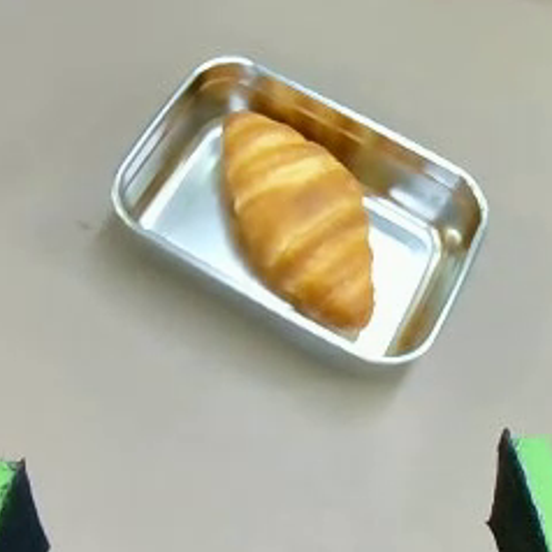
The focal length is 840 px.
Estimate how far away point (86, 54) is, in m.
0.533
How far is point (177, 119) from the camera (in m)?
0.477
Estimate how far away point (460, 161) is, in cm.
52.8
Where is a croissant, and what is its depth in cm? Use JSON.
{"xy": [302, 223], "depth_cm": 44.8}
